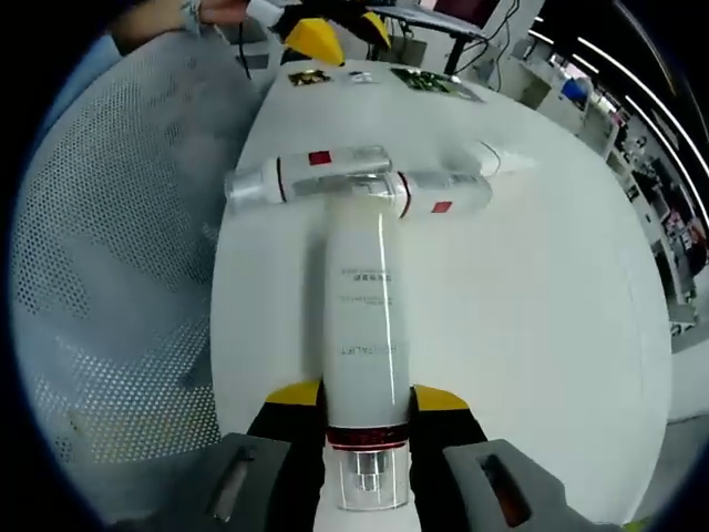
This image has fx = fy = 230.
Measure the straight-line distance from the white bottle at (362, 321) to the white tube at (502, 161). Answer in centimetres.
21.5cm.

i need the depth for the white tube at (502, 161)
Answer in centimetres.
18.9cm.

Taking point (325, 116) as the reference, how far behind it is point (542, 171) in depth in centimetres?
4.4cm.

